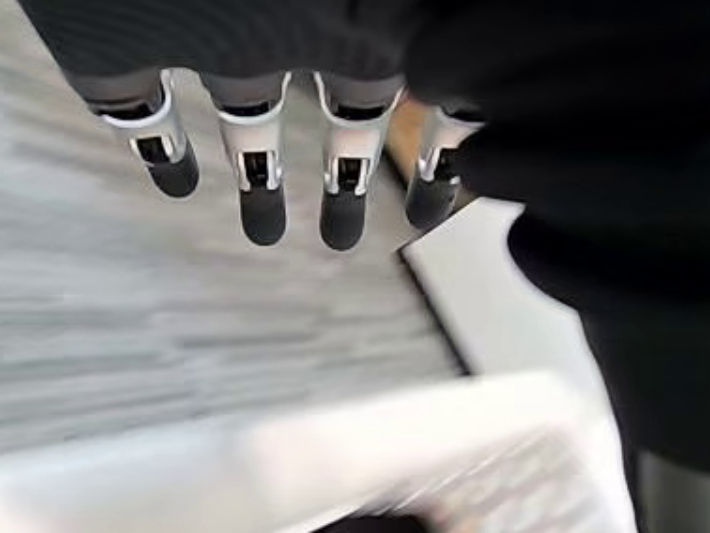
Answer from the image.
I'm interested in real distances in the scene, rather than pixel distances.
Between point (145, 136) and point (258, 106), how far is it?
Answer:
2.9cm.
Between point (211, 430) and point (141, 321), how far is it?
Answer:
65.7cm.
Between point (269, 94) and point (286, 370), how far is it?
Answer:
79.7cm.
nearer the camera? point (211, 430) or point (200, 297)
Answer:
Point (211, 430).
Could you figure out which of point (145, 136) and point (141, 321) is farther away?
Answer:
Point (141, 321).
